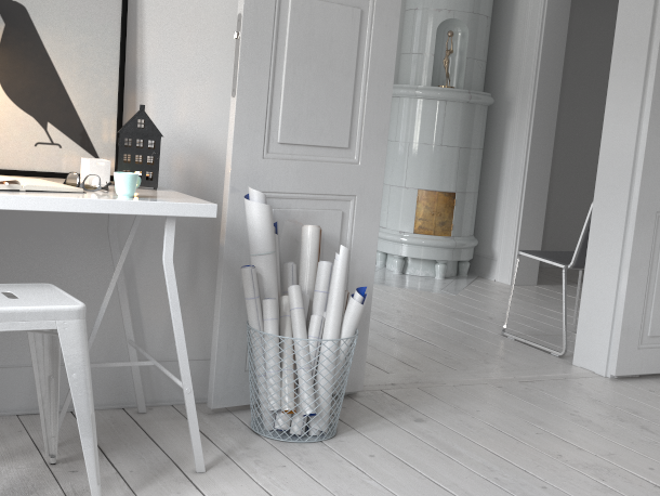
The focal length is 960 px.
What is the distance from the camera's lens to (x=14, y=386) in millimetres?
3109

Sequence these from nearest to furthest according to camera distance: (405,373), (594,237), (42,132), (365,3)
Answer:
(42,132), (365,3), (405,373), (594,237)

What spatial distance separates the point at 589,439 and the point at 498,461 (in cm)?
51

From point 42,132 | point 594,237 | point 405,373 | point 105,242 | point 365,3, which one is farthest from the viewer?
point 594,237

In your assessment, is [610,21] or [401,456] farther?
[610,21]

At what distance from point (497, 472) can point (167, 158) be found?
1482 millimetres

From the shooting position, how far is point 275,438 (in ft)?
10.2

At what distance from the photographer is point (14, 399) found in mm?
3116

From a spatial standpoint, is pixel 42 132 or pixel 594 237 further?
pixel 594 237

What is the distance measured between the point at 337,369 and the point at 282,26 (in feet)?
3.81

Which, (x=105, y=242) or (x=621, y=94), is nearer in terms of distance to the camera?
(x=105, y=242)

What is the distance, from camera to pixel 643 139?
4.17 meters

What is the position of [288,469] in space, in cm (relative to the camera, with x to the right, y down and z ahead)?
(-12, 66, 284)

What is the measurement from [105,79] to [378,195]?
1.09 meters

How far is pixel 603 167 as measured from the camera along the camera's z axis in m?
4.39

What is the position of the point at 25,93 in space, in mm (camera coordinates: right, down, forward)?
(-920, -466, 2917)

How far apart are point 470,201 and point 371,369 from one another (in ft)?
9.78

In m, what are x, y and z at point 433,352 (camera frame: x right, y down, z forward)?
(0.49, 0.49, 4.54)

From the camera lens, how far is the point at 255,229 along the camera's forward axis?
314 cm

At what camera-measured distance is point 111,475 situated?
2.67 m

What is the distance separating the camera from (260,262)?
10.3ft

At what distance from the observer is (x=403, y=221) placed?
679 centimetres

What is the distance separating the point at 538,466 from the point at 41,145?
1857 millimetres
